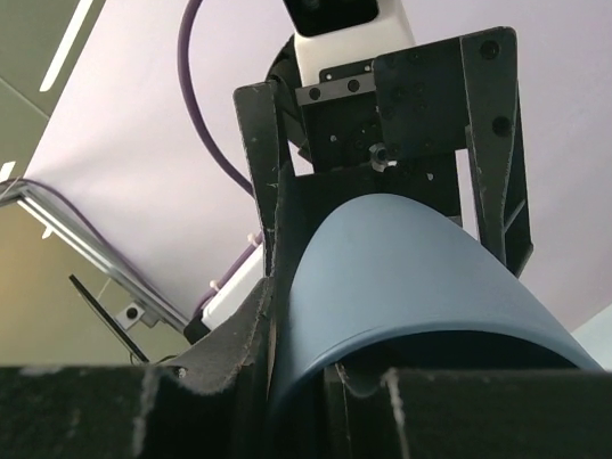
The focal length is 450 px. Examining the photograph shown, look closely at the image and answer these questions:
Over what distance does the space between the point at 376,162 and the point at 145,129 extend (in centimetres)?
66.7

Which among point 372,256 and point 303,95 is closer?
point 372,256

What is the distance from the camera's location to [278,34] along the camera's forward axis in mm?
678

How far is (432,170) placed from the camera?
220 millimetres

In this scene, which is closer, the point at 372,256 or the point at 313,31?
the point at 372,256

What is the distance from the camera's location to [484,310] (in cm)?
9.2

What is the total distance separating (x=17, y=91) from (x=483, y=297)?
124.2 cm

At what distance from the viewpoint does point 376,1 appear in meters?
0.206

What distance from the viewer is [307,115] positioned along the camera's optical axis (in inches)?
8.94

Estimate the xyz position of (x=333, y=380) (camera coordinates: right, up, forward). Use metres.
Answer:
(0.004, -0.023, 0.068)

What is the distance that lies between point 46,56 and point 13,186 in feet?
1.103

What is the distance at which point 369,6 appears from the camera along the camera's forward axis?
0.206m

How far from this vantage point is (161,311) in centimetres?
89.9

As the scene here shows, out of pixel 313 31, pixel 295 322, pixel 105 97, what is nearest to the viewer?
pixel 295 322

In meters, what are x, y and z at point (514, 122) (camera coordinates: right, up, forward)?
(0.084, 0.043, 0.181)

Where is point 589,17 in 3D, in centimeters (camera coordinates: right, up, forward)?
(38.4, 28.7, 60.7)

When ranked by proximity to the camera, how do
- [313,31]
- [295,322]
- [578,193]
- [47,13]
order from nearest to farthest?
[295,322] < [313,31] < [578,193] < [47,13]

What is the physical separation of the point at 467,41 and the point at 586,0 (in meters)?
0.562

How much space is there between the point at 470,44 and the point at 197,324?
37.7 centimetres

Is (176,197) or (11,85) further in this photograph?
(11,85)

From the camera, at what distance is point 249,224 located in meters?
0.812

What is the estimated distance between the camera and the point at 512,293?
10.4cm

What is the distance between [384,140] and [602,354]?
0.593m
